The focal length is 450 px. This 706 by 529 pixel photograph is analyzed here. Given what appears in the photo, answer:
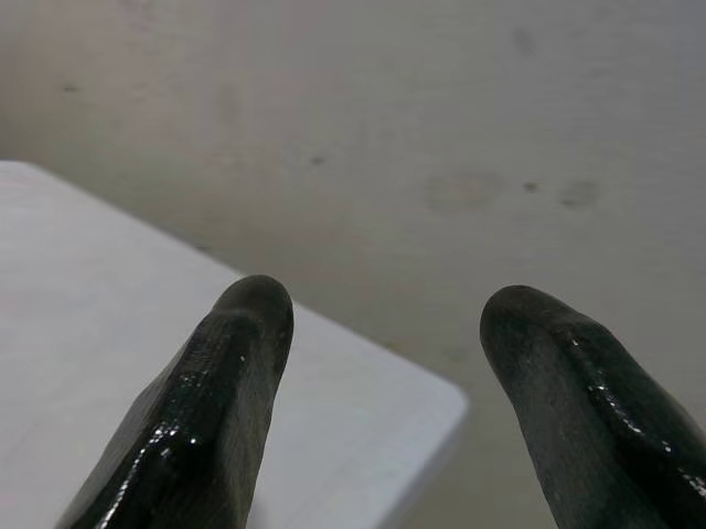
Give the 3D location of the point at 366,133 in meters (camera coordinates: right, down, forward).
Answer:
(0.010, -0.132, 0.458)

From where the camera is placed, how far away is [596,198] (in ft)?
1.19

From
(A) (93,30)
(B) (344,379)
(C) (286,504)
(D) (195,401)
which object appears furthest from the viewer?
(A) (93,30)

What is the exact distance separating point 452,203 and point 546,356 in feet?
1.19

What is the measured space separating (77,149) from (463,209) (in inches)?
31.50

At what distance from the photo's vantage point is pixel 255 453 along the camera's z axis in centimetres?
7.5

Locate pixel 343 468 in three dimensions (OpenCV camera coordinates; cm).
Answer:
(-0.7, 11.0, 24.0)

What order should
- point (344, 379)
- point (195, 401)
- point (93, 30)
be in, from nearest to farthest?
point (195, 401) → point (344, 379) → point (93, 30)

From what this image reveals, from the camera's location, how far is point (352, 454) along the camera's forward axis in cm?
25.1

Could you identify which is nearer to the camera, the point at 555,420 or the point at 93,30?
the point at 555,420

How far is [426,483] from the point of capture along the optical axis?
275mm

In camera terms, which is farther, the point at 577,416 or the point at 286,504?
the point at 286,504

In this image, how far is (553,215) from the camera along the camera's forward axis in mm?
380

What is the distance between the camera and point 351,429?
270mm

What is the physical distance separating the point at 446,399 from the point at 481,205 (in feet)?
0.60

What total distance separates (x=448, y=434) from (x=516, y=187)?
0.22 m

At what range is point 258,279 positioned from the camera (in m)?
0.10

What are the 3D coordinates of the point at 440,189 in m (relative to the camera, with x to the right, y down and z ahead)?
(0.079, -0.071, 0.428)

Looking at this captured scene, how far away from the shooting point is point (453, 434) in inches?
11.94

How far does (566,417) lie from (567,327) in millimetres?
14

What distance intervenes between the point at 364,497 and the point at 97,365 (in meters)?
0.18

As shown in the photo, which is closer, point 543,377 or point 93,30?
point 543,377

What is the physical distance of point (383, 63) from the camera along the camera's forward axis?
0.44 meters
